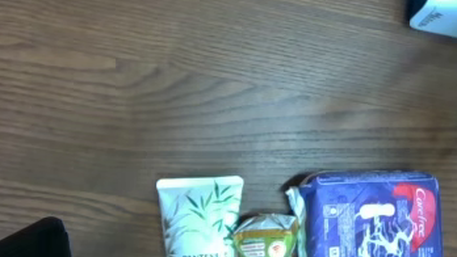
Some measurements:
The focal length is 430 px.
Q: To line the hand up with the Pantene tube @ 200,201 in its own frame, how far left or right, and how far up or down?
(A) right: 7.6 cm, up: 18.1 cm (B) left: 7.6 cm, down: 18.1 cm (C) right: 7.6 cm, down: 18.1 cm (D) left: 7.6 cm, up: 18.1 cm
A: (B) left: 7.6 cm, down: 18.1 cm
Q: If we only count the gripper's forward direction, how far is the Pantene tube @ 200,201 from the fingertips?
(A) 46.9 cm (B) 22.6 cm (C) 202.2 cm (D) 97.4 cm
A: (B) 22.6 cm
